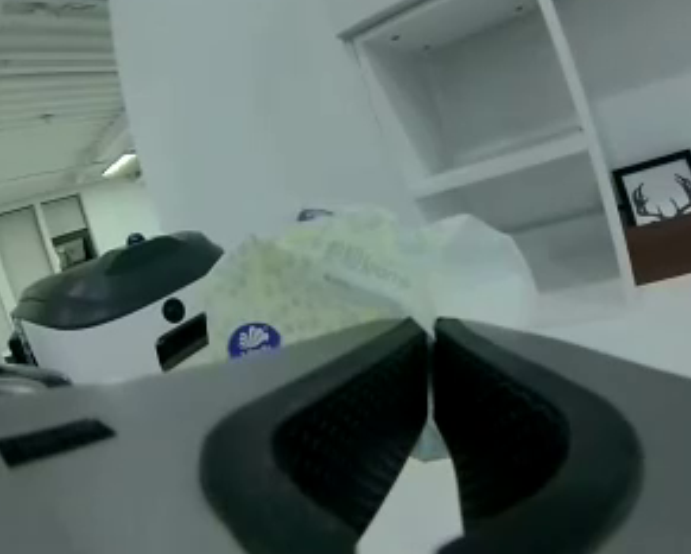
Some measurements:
pixel <568, 322> observed depth (centimeters) = 47
3D distance between pixel <172, 8> and pixel <336, 48> (centimeters) = 81
pixel <628, 158> depth (centimeters) = 50
pixel <373, 86> camera range (centimeters) = 47
line length pixel <604, 253> to pixel <578, 63> (centimeters) = 36
